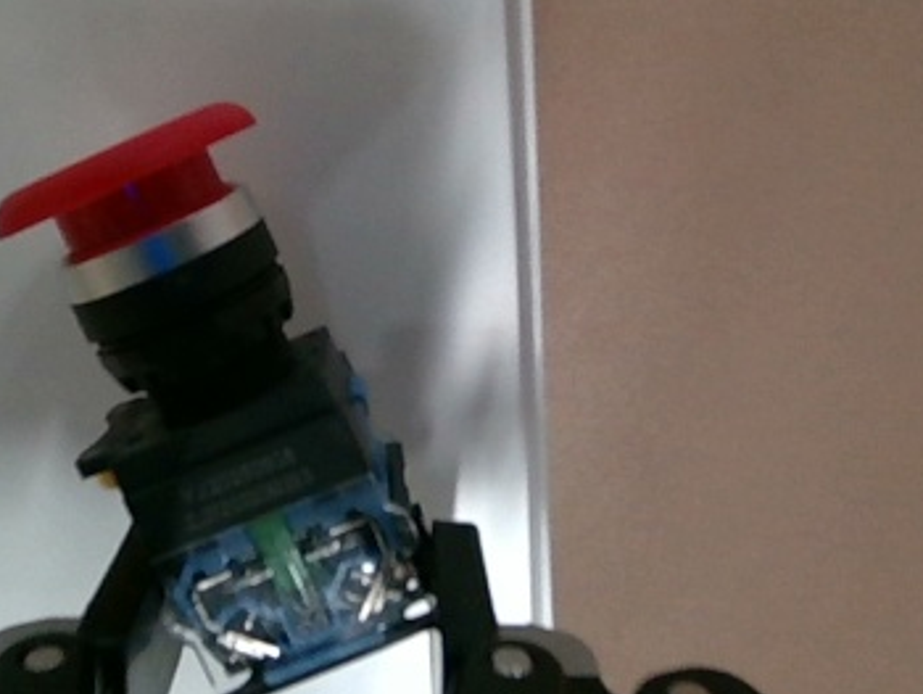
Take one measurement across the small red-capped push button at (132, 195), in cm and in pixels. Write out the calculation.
Real size ≈ 1.2 cm
Opposite edges: (112, 149), (150, 233)
Size in pixels = √((150 - 112)² + (233 - 149)²) = 92 px
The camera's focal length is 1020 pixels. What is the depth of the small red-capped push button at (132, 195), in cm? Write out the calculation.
Distance = focal length × real size / size in pixels = 1020 × 1.2 / 92 = 13.3 cm
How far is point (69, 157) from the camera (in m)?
0.172
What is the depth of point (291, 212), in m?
0.174
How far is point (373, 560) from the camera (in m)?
0.139
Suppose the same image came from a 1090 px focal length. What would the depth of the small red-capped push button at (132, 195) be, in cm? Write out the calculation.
Distance = focal length × real size / size in pixels = 1090 × 1.2 / 92 = 14.2 cm
